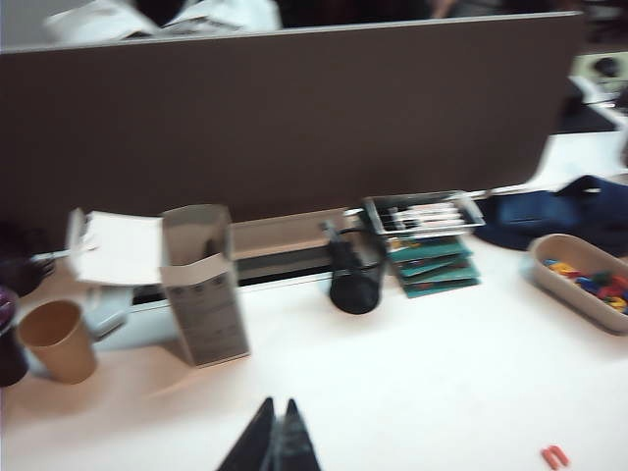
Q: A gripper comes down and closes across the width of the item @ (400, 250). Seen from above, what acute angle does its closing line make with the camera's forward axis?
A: 7 deg
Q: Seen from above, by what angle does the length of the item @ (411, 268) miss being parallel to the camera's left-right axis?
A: 14 deg
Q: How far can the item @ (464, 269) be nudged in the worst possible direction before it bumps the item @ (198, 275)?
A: 26 centimetres
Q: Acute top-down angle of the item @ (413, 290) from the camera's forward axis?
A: 83 deg
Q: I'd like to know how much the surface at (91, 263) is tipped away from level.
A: 23 deg
